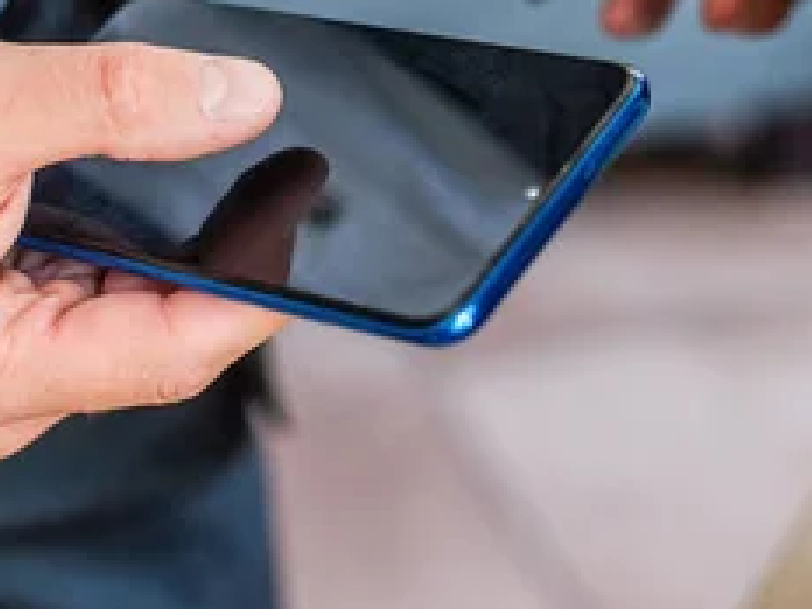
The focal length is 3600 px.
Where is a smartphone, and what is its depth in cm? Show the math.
Pixel: (351, 173)
Opposite edges: (36, 201), (638, 124)
Span in pixels = √((638 − 36)² + (201 − 124)²) = 607 px
True span ≈ 12.8 cm
Distance = focal length × true span / span in pixels = 3600 × 12.8 / 607 = 75.9 cm
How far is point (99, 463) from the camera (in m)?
1.030
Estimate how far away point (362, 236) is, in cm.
74.1
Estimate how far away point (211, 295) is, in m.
0.745
